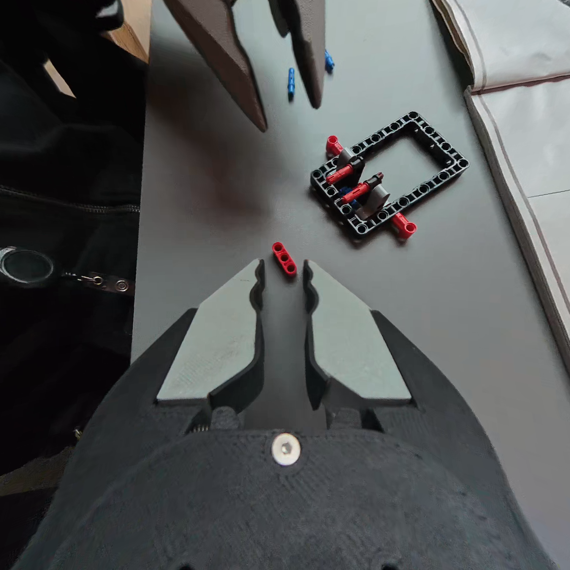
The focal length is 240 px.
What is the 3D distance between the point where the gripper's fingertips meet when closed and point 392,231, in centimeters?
7.3

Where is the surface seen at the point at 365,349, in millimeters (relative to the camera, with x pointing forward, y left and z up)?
(78, -26, -21)

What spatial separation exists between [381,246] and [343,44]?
0.575 feet

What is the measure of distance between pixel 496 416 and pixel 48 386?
318 millimetres

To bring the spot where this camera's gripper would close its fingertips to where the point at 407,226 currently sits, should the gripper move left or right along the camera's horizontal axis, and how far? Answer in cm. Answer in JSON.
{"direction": "right", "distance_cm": 7.6}

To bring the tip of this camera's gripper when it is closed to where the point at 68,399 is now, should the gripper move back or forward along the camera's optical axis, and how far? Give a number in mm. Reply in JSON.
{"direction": "forward", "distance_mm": 71}

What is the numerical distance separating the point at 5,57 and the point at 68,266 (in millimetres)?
167

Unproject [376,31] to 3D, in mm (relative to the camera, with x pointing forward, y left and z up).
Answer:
(193, -74, 204)

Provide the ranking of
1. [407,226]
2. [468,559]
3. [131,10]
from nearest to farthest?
[468,559], [407,226], [131,10]

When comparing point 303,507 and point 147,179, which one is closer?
point 303,507

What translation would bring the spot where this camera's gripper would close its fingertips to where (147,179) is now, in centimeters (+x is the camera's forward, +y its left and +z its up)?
(2.9, 10.4, 6.6)

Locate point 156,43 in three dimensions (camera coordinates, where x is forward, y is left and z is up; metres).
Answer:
(0.212, 0.114, 0.214)

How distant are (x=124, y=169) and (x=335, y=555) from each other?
276mm

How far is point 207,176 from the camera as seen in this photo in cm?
17.8

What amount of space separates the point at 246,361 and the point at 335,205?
0.117 meters

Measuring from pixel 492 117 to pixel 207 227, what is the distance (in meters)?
0.208

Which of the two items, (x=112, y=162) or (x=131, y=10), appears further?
(x=131, y=10)

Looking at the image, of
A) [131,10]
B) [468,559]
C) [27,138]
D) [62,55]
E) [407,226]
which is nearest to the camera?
[468,559]

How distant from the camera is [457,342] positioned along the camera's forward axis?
5.39 inches

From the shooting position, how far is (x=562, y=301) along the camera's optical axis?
0.132 meters

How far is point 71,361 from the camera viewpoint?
0.202 meters

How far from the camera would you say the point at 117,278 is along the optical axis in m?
0.203

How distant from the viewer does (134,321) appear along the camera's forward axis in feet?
0.516

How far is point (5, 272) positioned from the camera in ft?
0.485

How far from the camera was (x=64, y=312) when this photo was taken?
182 millimetres

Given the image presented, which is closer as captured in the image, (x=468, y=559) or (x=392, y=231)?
(x=468, y=559)

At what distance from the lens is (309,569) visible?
0.036 m
